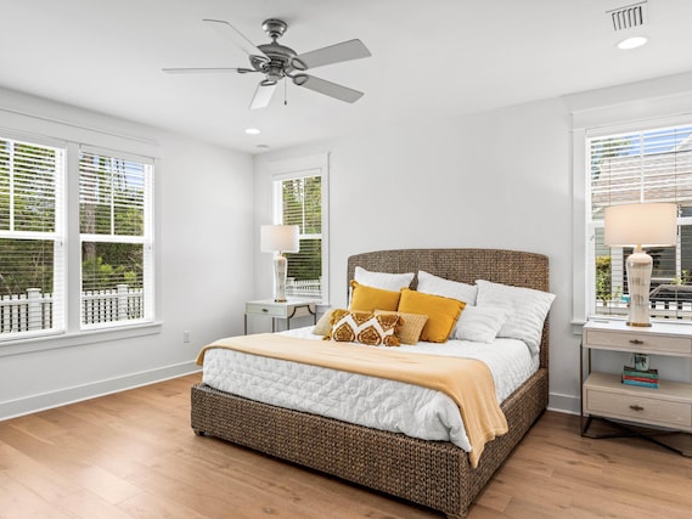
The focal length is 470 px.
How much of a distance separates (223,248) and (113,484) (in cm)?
318

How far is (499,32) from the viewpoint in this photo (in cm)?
269

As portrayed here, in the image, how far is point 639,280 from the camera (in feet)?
10.6

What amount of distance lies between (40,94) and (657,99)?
15.3 ft

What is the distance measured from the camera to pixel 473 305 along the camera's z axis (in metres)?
3.77

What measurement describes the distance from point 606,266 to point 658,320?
0.51 meters

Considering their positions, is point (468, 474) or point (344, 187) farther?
point (344, 187)

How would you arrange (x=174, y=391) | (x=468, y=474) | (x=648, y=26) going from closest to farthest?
(x=468, y=474)
(x=648, y=26)
(x=174, y=391)

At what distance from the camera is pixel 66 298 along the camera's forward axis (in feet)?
12.7

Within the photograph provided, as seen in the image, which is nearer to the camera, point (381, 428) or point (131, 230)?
point (381, 428)

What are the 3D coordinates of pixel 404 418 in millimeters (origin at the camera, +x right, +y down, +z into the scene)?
(287, 790, 2320)

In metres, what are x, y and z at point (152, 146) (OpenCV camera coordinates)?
(-1.93, -1.12, 4.57)

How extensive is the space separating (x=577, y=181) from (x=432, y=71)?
4.87 feet

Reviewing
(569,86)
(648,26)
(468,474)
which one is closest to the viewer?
(468,474)

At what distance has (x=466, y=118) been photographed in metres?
4.23

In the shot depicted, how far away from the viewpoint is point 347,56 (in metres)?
2.35

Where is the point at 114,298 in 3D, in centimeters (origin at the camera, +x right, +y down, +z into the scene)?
(-218, 37, 431)

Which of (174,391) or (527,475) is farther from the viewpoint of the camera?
(174,391)

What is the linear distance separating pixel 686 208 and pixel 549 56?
1.54 m

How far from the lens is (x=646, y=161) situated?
357cm

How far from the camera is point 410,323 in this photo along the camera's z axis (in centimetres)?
332

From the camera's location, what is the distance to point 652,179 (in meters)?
3.55

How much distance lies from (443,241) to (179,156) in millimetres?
2864
